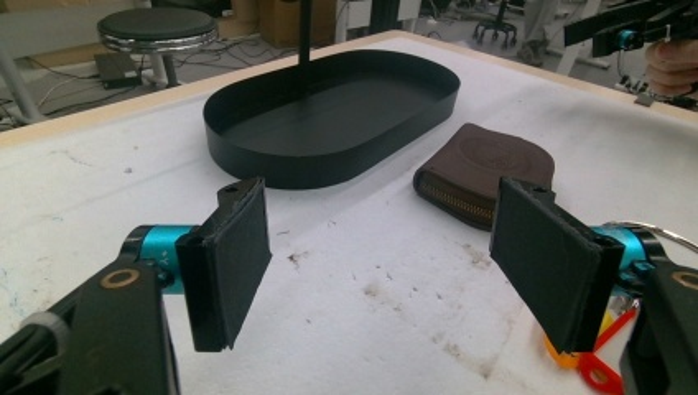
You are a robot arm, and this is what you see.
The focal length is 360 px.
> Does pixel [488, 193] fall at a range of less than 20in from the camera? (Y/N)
Y.
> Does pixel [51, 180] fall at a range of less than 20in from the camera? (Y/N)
Y.
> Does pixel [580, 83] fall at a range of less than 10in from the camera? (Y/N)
N.
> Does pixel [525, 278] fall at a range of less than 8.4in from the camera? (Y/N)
Y.
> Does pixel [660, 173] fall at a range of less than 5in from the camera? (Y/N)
N.
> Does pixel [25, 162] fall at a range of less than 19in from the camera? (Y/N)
Y.
